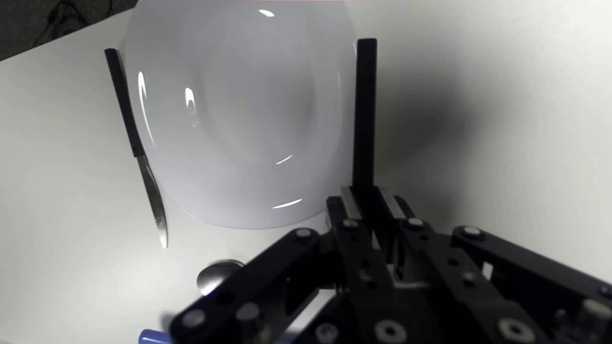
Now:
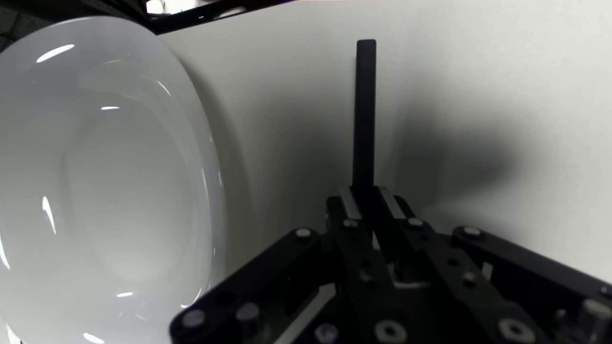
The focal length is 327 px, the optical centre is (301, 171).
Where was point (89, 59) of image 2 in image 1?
out of view
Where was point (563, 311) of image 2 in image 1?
on the gripper
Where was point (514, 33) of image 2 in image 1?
out of view
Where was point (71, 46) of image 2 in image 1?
out of view
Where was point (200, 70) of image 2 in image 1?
out of view
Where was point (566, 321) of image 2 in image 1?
on the gripper
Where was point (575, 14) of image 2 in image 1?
out of view
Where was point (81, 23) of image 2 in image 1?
out of view
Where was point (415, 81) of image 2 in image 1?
out of view
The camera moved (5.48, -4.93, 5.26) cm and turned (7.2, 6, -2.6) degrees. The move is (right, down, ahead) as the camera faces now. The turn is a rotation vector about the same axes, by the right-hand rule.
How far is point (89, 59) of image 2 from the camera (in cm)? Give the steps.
Match in image 1: out of view, so can't triangulate
Estimated depth ≈ 19.8 cm
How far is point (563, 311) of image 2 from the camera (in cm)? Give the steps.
Match in image 1: it moves with the camera, so can't triangulate
Estimated depth ≈ 9.2 cm
